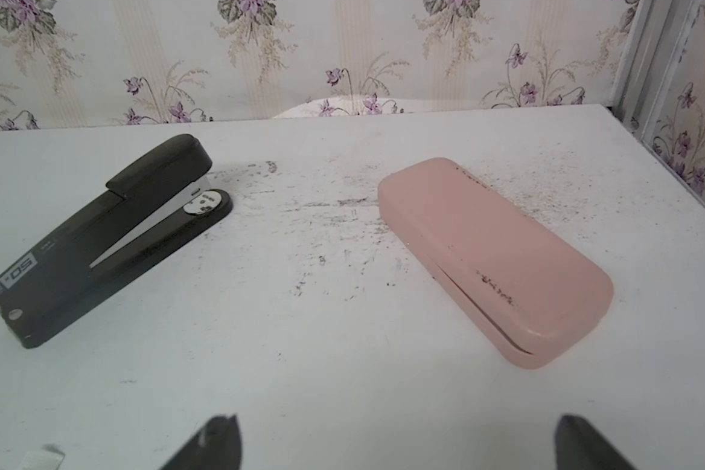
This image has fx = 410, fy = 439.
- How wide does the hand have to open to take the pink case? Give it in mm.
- About 71 mm.
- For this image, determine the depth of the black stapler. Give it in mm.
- About 258 mm.
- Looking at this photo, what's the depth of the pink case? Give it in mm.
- Somewhere near 243 mm.
